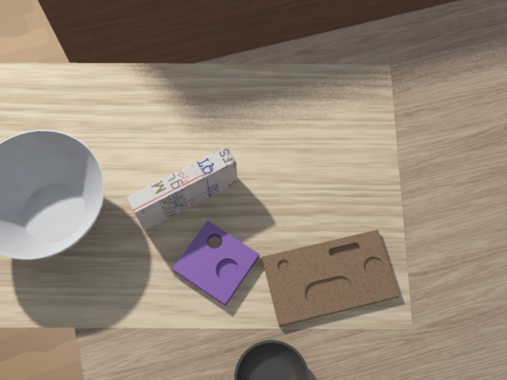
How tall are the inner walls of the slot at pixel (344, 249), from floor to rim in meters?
about 0.006 metres
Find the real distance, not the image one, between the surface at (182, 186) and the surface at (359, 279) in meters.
about 0.234 metres
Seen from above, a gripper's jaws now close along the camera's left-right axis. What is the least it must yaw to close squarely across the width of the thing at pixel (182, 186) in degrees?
about 61°
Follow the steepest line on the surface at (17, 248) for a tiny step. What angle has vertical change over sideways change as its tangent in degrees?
about 60°
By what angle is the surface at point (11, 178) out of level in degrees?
about 58°
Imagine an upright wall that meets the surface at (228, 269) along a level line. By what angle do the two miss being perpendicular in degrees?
about 0°
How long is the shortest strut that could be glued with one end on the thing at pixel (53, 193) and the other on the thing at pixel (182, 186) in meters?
about 0.025 metres
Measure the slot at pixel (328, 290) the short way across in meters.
about 0.028 metres
